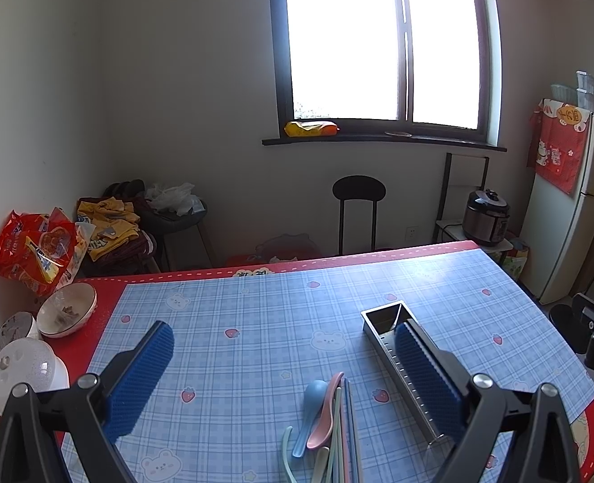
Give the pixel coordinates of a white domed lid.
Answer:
(27,374)

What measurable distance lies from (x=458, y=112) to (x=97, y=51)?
6.949 feet

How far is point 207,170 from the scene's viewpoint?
1.270 m

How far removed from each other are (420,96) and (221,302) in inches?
61.19

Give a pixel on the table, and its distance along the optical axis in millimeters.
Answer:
[204,280], 678 millimeters

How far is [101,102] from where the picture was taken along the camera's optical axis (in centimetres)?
97.3

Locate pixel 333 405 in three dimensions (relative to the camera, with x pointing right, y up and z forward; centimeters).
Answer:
(5.9, -25.0, 36.8)

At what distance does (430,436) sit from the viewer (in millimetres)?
294

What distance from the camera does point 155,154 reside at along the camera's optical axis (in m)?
1.185

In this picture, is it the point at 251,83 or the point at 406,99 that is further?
the point at 406,99

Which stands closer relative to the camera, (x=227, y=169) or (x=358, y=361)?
(x=358, y=361)

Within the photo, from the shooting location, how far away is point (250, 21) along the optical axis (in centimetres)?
97.4

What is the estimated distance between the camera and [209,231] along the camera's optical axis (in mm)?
1408

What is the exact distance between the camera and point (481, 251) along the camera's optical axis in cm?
73.8

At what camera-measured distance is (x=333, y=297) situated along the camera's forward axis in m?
0.615

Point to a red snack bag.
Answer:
(36,251)

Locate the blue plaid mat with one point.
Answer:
(240, 363)

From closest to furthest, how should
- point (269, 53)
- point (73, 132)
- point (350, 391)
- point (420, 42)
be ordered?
1. point (350, 391)
2. point (73, 132)
3. point (269, 53)
4. point (420, 42)

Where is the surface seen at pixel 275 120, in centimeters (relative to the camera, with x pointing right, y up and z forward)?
(-9.5, 57.4, 122.0)

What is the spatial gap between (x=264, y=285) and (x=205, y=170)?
2.774 feet

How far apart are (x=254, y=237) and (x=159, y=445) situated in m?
1.212
